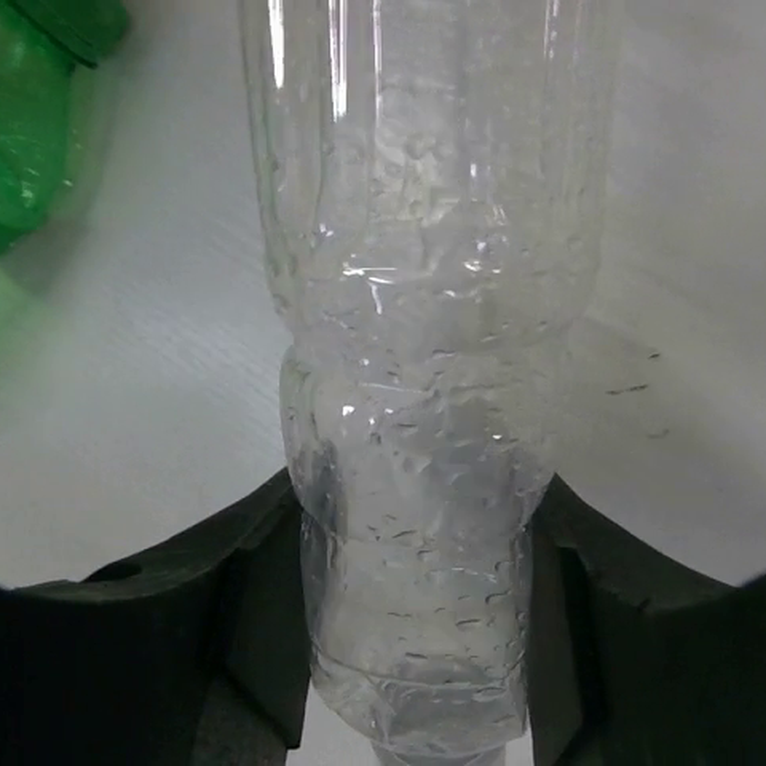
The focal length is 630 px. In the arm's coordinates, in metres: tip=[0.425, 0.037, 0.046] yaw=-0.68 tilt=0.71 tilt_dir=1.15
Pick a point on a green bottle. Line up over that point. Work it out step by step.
Green bottle: pixel (5, 96)
Spot straight below the gripper: (422, 458)
Error right in the picture ≈ -0.120 m
Error up in the picture ≈ 0.091 m
Picture right, in the arm's axes = (cos(yaw), sin(yaw)) = (cos(-0.68), sin(-0.68)) = (0.778, -0.629)
Picture up, in the arm's axes = (-sin(yaw), cos(yaw)) = (0.629, 0.778)
Move = error right × picture right + error up × picture up = -0.120 × (0.778, -0.629) + 0.091 × (0.629, 0.778) = (-0.036, 0.146) m
Goal = tip + move = (0.425, 0.037) + (-0.036, 0.146) = (0.389, 0.183) m
Distance to move = √((-0.036)² + 0.146²) = 0.150 m
Already lined up (within 0.02 m)? 0.150 ≥ 0.02, so no
